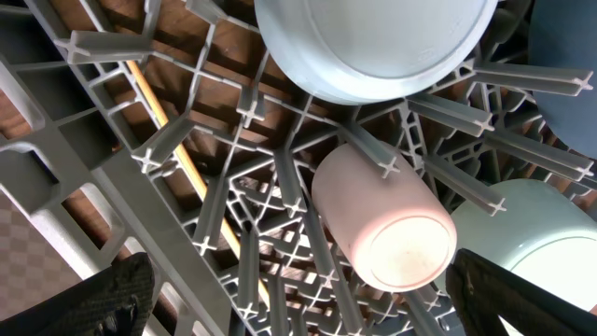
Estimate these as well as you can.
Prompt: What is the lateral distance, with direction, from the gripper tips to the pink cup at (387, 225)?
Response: right by 1.8 in

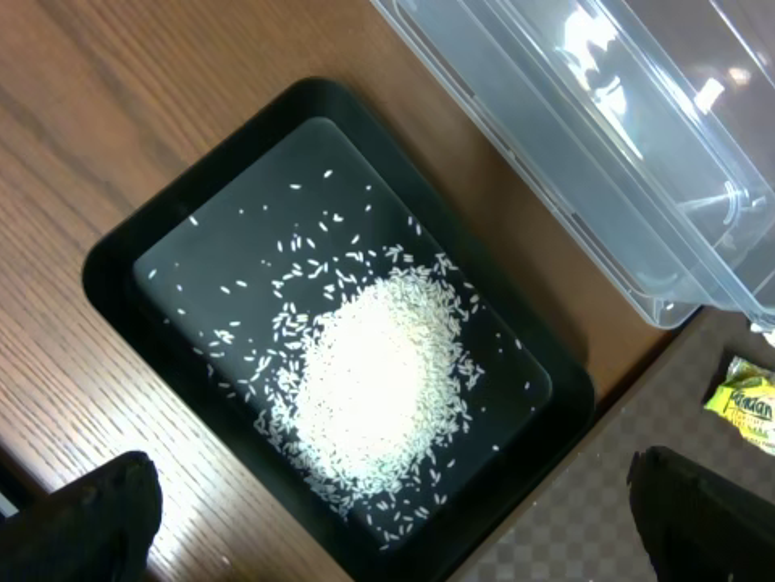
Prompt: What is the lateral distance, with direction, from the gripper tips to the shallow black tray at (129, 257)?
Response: left by 6.3 in

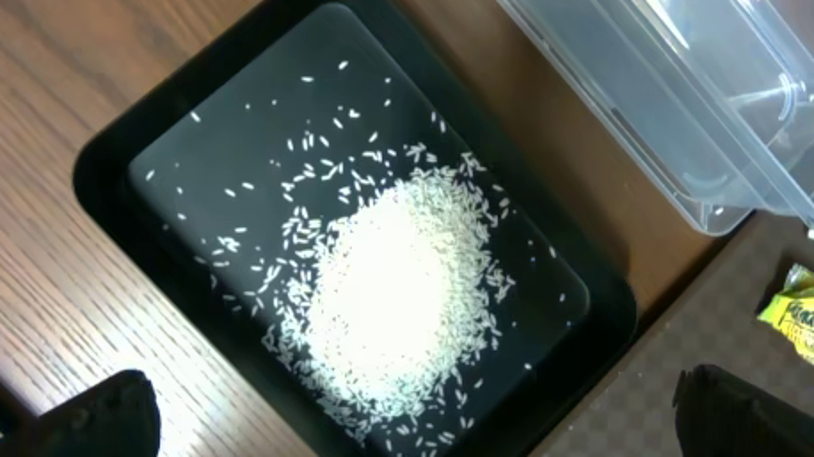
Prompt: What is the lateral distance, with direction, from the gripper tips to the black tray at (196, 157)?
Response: left by 4.8 in

